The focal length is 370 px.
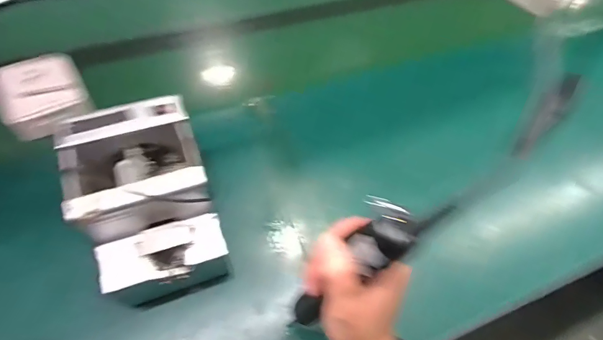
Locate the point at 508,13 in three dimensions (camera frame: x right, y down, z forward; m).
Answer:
(0.454, -0.339, 0.815)

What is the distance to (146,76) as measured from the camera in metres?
0.69

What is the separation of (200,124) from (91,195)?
0.33 metres

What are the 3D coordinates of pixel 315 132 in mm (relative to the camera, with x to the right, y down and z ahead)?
(36, -90, 893)

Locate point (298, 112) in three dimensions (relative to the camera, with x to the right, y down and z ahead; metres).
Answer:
(-0.006, -0.135, 0.878)

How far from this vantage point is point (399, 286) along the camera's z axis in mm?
293

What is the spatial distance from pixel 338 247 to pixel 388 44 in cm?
70.5

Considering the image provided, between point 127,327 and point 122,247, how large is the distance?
0.16 meters

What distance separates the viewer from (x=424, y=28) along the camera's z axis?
852 millimetres

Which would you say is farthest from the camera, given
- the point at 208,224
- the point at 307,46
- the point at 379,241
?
the point at 307,46

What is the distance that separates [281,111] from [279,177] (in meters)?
0.15

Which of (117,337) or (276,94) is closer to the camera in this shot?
(117,337)

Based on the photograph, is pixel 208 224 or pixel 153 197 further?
pixel 208 224

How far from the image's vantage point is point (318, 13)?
2.775ft

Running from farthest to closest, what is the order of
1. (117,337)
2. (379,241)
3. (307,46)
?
(307,46) → (117,337) → (379,241)

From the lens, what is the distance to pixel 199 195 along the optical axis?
39.1 cm

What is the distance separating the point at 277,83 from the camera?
2.797ft

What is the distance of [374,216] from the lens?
0.89 metres

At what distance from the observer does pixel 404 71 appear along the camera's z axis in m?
0.88

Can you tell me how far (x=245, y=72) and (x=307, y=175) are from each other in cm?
27.3

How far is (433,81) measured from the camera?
0.87 m

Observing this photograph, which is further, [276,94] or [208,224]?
[276,94]

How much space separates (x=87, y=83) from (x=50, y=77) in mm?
49
